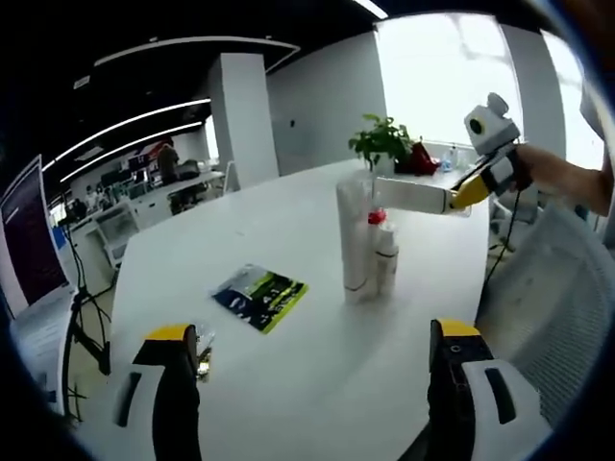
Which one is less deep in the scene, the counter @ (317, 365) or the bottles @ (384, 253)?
The counter

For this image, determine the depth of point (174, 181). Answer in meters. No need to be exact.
2.80 meters

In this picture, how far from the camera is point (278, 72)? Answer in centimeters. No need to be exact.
293 centimeters

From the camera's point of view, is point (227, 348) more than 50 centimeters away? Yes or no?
No

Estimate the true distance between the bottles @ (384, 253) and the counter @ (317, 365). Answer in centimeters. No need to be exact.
17 centimeters

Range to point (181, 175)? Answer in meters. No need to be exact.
2.61 meters

